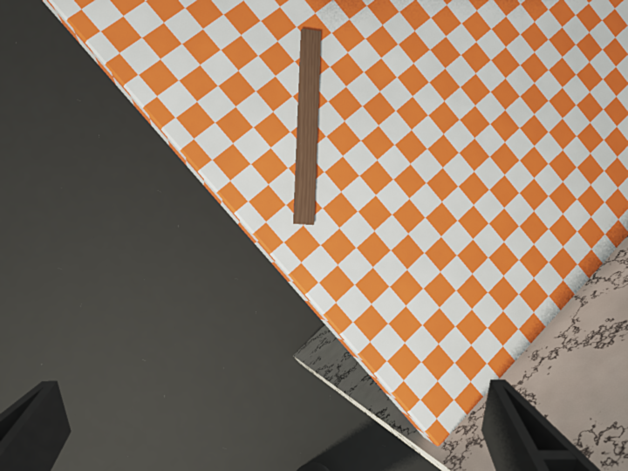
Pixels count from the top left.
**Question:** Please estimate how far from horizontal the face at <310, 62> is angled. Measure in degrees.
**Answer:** 0

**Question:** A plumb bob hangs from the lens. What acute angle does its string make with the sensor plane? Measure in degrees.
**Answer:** 76

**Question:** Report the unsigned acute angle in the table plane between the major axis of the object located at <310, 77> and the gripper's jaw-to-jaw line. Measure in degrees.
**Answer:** 88

